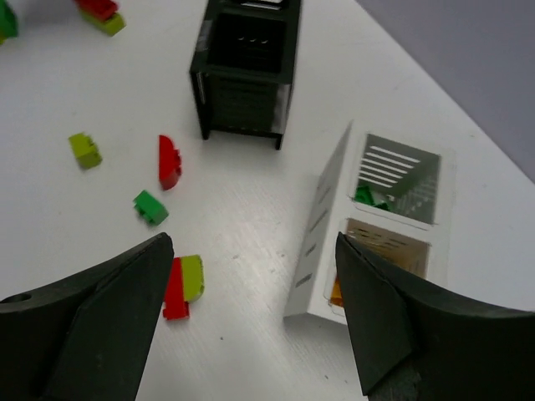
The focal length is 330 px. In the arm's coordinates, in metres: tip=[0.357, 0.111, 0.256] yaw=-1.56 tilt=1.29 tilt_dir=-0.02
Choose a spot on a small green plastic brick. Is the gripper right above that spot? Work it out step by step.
Small green plastic brick: at (192, 263)
Going straight down, the gripper lands at: (240, 302)
Error right in the picture ≈ -0.054 m
Error up in the picture ≈ 0.037 m
Picture right, in the arm's axes = (cos(yaw), sin(yaw)) = (cos(-1.56), sin(-1.56)) = (0.011, -1.000)
Picture up, in the arm's axes = (-sin(yaw), cos(yaw)) = (1.000, 0.011)
Move = error right × picture right + error up × picture up = -0.054 × (0.011, -1.000) + 0.037 × (1.000, 0.011) = (0.036, 0.054) m
New position = tip + move = (0.357, 0.111) + (0.036, 0.054) = (0.393, 0.165) m
Distance to move = √(0.036² + 0.054²) = 0.065 m
Lined up (within 0.02 m)? 0.065 ≥ 0.02, so no
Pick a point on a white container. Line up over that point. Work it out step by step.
White container: at (410, 175)
Going straight down, the gripper lands at: (240, 302)
Error right in the picture ≈ 0.176 m
Error up in the picture ≈ 0.125 m
Picture right, in the arm's axes = (cos(yaw), sin(yaw)) = (cos(-1.56), sin(-1.56)) = (0.011, -1.000)
Picture up, in the arm's axes = (-sin(yaw), cos(yaw)) = (1.000, 0.011)
Move = error right × picture right + error up × picture up = 0.176 × (0.011, -1.000) + 0.125 × (1.000, 0.011) = (0.127, -0.175) m
New position = tip + move = (0.357, 0.111) + (0.127, -0.175) = (0.484, -0.064) m
Distance to move = √(0.127² + (-0.175)²) = 0.216 m
Lined up to begin with (within 0.02 m)? 0.216 ≥ 0.02, so no
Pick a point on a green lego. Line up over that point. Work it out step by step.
Green lego: at (147, 206)
Going straight down, the gripper lands at: (240, 302)
Error right in the picture ≈ -0.110 m
Error up in the picture ≈ 0.100 m
Picture right, in the arm's axes = (cos(yaw), sin(yaw)) = (cos(-1.56), sin(-1.56)) = (0.011, -1.000)
Picture up, in the arm's axes = (-sin(yaw), cos(yaw)) = (1.000, 0.011)
Move = error right × picture right + error up × picture up = -0.110 × (0.011, -1.000) + 0.100 × (1.000, 0.011) = (0.099, 0.111) m
New position = tip + move = (0.357, 0.111) + (0.099, 0.111) = (0.456, 0.222) m
Distance to move = √(0.099² + 0.111²) = 0.149 m
Lined up to begin with (within 0.02 m)? 0.149 ≥ 0.02, so no
